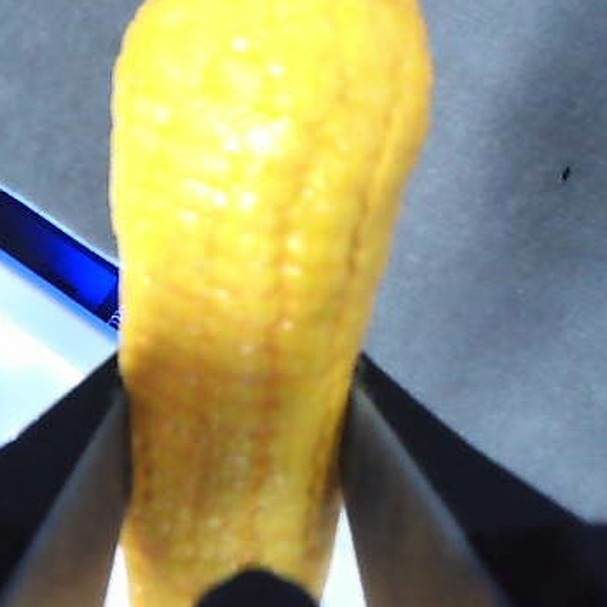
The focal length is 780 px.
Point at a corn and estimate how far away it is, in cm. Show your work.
Position in the image: (259, 274)
Edges: (120, 275), (378, 281)
Size in the image = sqrt((378 - 120)**2 + (281 - 275)**2) = 258 px
True size ~ 3.5 cm
Depth = focal length * true size / size in the image = 780 * 3.5 / 258 = 10.6 cm
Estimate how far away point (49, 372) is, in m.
0.339
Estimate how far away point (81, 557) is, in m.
0.094
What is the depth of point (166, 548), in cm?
11.4
